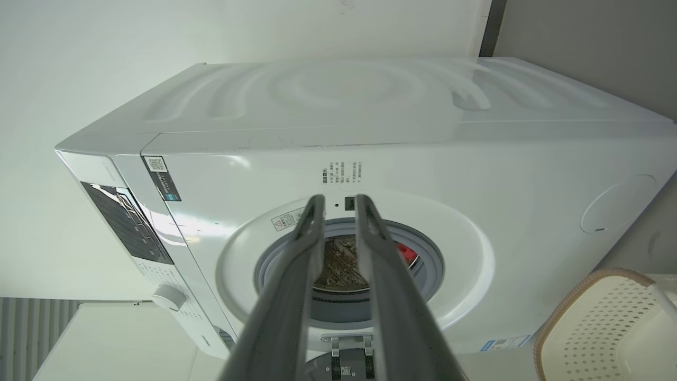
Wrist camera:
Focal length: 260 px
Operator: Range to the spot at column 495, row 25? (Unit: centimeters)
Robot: About 75.8 centimeters.
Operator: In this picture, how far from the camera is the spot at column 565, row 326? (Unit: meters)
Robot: About 0.424 meters.
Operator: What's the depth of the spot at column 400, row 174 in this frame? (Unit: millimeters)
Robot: About 319 millimeters.
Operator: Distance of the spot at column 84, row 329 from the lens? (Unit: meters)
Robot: About 1.300 meters.
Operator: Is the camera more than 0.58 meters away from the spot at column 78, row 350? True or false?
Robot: True.
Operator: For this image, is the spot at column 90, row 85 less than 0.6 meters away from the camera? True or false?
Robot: False.
